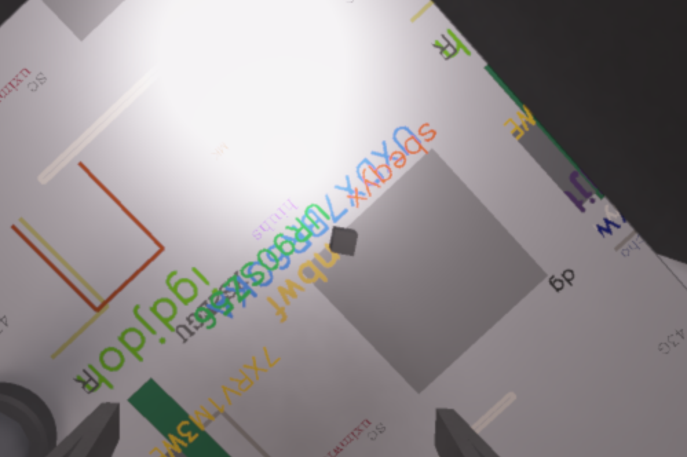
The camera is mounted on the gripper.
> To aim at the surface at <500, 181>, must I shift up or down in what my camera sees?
Should be up.
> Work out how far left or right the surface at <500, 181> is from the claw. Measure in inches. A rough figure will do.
About 7 inches right, I think.
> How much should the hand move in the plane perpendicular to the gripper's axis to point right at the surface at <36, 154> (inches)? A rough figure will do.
That's 8 inches left and 2 inches up.
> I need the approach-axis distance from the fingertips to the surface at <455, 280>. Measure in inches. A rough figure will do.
Approximately 12 inches.
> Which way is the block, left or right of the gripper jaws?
For the block, it's right.
